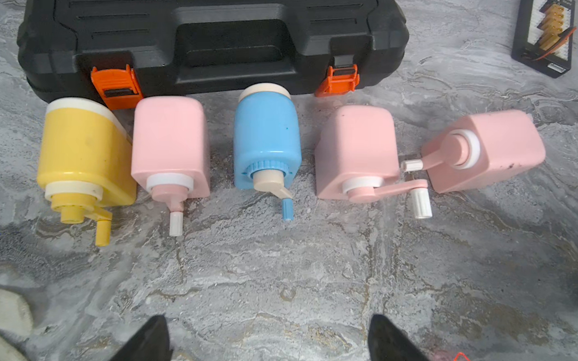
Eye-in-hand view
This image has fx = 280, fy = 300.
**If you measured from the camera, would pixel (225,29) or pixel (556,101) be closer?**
pixel (225,29)

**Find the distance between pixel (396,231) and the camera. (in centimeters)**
29.6 cm

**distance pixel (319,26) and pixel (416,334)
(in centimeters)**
28.7 cm

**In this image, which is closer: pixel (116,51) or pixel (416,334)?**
pixel (116,51)

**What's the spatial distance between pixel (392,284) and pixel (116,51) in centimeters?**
31.8 cm

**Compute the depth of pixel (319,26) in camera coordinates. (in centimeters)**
26.4 cm

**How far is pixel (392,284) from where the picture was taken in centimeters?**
27.8 cm

